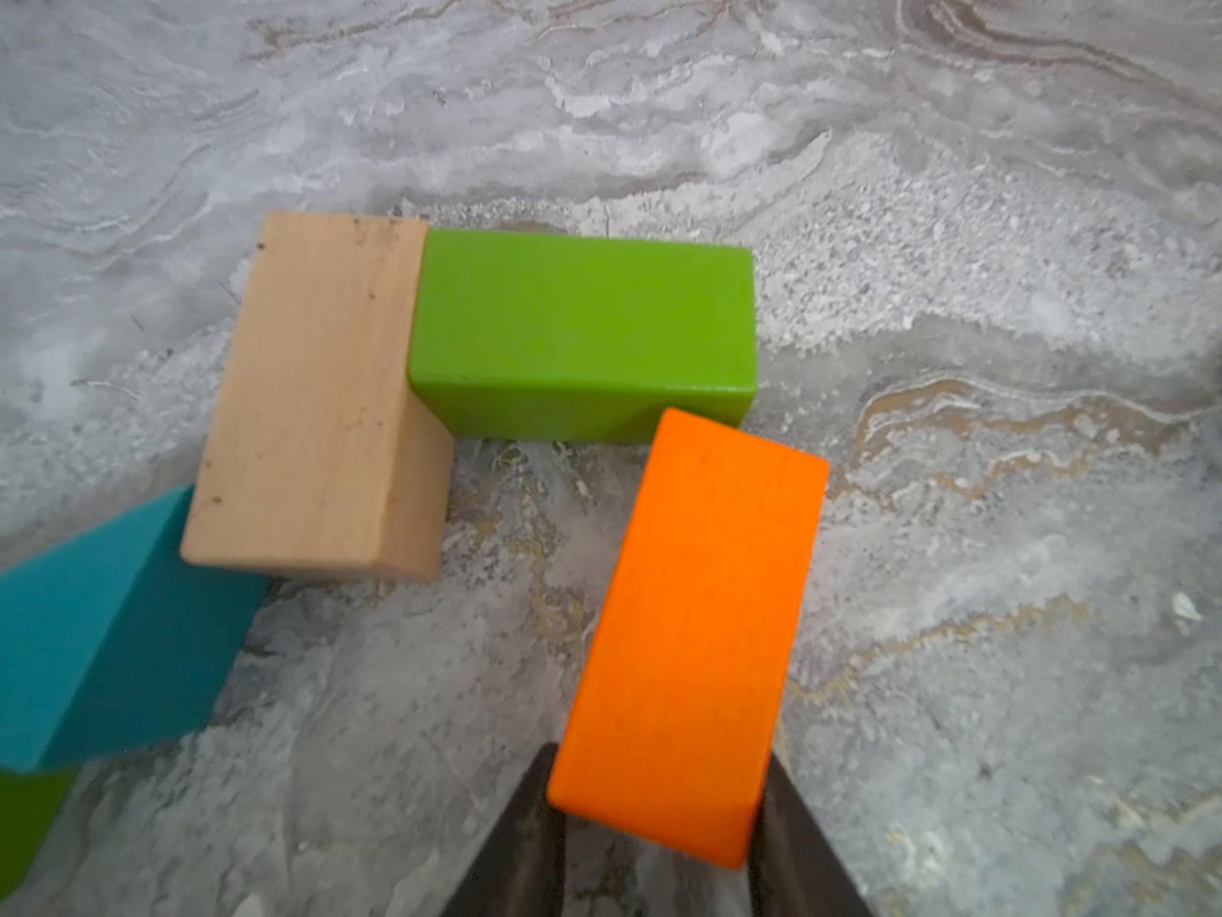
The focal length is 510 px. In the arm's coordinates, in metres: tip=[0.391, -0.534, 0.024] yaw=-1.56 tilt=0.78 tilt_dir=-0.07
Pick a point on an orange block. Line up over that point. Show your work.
Orange block: at (694, 636)
Where the gripper would land: (653, 759)
Error right in the picture ≈ 0.004 m
Error up in the picture ≈ 0.020 m
Picture right, in the arm's axes = (cos(yaw), sin(yaw)) = (cos(-1.56), sin(-1.56)) = (0.011, -1.000)
Picture up, in the arm's axes = (-sin(yaw), cos(yaw)) = (1.000, 0.011)
Move = error right * picture right + error up * picture up = 0.004 * (0.011, -1.000) + 0.020 * (1.000, 0.011) = (0.020, -0.004) m
Target = tip + move = (0.391, -0.534) + (0.020, -0.004) = (0.411, -0.538) m
Distance to move = sqrt(0.020^2 + (-0.004)^2) = 0.02040 m
Already lined up (within 0.02 m)? 0.02040 >= 0.02, so no
